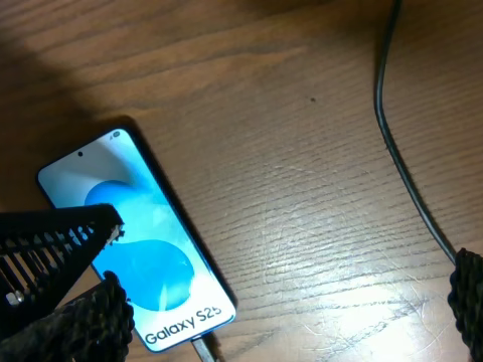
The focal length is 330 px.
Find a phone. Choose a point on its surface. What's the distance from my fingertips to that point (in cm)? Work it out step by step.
Where the fingertips would meet: pixel (278, 299), depth ≈ 9.5 cm
Phone: pixel (108, 174), depth ≈ 21.8 cm
Forward = object depth − fingertip depth = 21.8 − 9.5 = 12.3 cm
Right of the fingertips ≈ -11.4 cm
Down from the fingertips ≈ -3.8 cm
Total distance = √(forward² + right² + down²) = √(12.3² + (-11.4)² + (-3.8)²) = 17.2 cm
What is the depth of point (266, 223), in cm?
22.1
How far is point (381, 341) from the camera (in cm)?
23.2
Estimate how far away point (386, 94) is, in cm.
19.2
